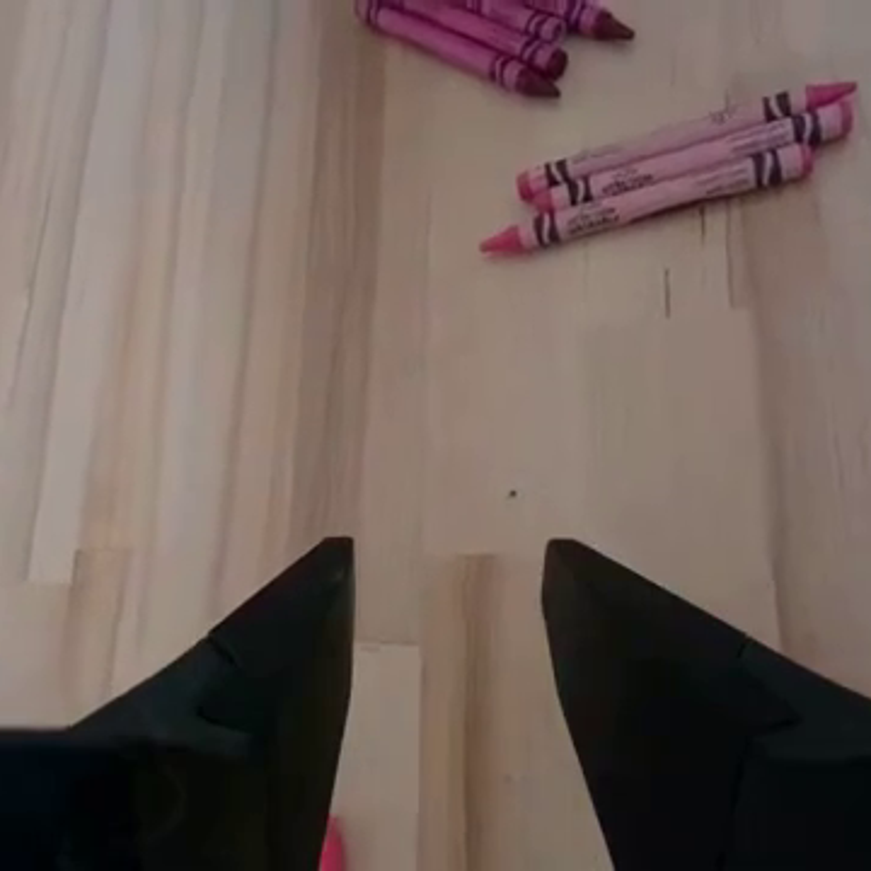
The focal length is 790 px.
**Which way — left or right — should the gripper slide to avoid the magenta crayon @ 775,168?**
left

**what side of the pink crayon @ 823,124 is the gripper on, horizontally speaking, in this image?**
left

